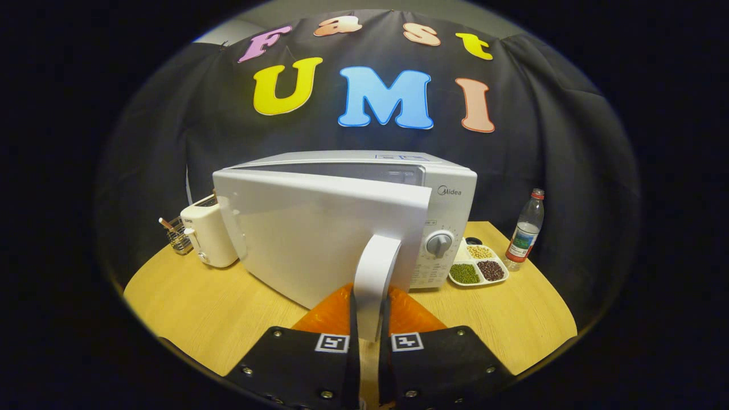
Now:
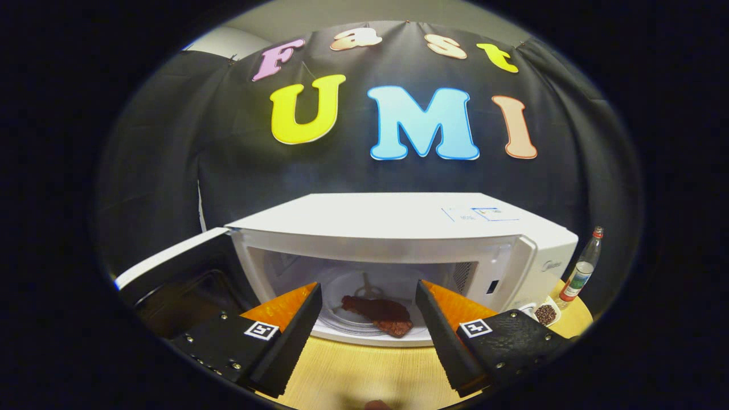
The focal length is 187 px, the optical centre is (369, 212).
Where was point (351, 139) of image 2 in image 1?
[323, 111]
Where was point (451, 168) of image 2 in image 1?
[409, 136]
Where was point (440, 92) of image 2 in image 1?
[405, 73]
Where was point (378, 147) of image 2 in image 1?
[345, 116]
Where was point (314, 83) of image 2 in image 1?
[294, 64]
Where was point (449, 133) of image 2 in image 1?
[407, 106]
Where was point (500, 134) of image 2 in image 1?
[458, 110]
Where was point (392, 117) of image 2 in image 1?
[359, 92]
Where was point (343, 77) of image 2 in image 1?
[320, 59]
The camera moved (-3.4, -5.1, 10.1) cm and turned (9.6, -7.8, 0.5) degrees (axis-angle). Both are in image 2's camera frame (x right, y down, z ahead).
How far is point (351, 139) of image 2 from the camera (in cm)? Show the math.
Same point in image 1: (323, 111)
Lens distortion: too large to triangulate
Estimated depth ≈ 55.7 cm
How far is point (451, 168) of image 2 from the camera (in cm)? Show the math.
Same point in image 1: (409, 136)
Lens distortion: too large to triangulate
Estimated depth ≈ 52.6 cm
